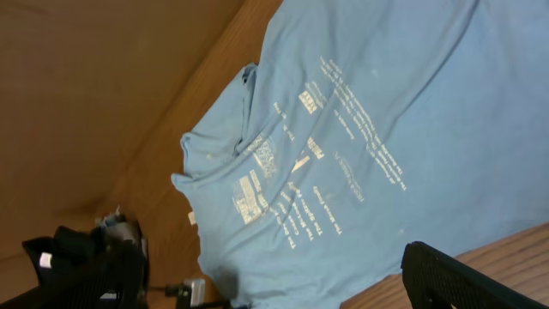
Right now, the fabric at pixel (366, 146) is 0.35 m from the gripper tips.
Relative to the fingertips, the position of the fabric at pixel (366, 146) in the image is higher.
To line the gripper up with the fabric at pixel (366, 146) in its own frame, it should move 0.14 m to the right and 0.09 m down.
